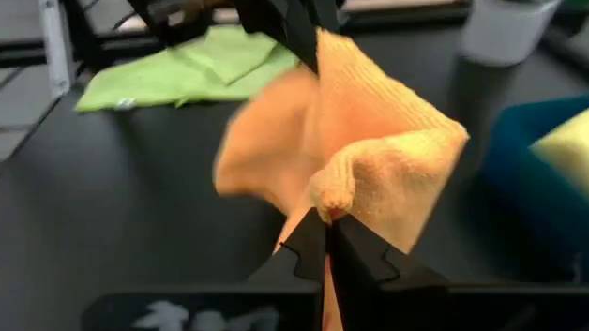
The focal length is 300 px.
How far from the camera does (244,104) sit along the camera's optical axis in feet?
1.271

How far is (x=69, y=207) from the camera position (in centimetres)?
28.2

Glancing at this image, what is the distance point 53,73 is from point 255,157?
16.88 inches

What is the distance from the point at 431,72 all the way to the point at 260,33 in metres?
0.318

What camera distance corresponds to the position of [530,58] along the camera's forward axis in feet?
1.445

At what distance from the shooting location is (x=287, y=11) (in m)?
0.148

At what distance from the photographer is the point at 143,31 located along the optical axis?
532 millimetres

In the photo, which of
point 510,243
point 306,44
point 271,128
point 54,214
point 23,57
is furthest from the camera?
point 23,57

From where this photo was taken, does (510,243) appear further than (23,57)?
No

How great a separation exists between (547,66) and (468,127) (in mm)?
207

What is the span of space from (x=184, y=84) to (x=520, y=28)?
17.86 inches

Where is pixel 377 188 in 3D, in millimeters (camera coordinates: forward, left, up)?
(113, -31, -9)

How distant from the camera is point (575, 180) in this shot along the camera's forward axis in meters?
0.201

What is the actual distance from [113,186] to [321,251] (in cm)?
29.4

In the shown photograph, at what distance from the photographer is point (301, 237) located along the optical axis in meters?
0.078

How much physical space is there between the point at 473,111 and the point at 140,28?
55.3 cm

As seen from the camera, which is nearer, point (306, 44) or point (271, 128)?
point (306, 44)

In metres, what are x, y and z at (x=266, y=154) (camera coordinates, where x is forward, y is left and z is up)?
(0.180, 0.016, 0.007)

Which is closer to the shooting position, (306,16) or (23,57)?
(306,16)

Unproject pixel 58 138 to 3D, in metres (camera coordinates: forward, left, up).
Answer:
(0.353, 0.276, 0.032)

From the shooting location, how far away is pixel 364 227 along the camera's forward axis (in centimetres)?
8.6

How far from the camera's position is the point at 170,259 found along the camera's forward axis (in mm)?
243

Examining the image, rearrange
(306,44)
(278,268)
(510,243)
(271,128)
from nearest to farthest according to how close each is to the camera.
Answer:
(278,268) → (306,44) → (271,128) → (510,243)
